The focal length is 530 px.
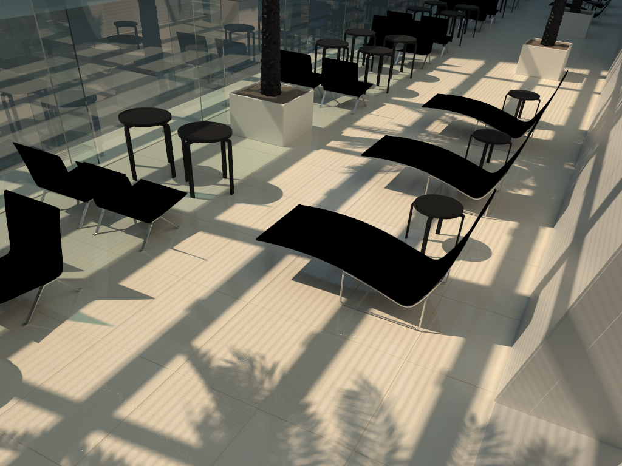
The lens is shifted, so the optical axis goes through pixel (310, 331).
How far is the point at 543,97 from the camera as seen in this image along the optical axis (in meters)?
11.4

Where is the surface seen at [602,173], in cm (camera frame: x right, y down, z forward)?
(298, -162, 542)

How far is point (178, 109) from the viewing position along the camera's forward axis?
8.50m

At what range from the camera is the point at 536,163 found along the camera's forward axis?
8420 mm

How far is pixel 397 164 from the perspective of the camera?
8.11m

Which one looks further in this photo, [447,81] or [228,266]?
[447,81]

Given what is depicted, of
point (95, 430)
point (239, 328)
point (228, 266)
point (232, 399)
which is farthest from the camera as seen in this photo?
point (228, 266)

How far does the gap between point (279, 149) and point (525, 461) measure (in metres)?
6.22

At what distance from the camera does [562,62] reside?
12.2m

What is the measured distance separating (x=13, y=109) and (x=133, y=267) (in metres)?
2.46

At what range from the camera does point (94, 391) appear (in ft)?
13.9

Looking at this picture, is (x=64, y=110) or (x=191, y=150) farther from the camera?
(x=191, y=150)

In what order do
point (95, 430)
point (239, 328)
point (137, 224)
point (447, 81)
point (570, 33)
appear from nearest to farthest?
1. point (95, 430)
2. point (239, 328)
3. point (137, 224)
4. point (447, 81)
5. point (570, 33)

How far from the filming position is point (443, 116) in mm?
10009

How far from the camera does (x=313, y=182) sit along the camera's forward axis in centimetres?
745

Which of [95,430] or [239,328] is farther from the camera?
[239,328]

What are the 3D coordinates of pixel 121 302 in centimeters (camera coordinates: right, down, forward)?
(-184, -28, 513)

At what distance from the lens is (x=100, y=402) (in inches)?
163

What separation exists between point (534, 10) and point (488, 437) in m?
22.6

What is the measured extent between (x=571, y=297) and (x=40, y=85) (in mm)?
6239

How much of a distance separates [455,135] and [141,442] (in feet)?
25.6

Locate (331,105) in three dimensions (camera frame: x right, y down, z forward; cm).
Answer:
(39, -437, 1022)

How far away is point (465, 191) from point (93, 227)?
182 inches
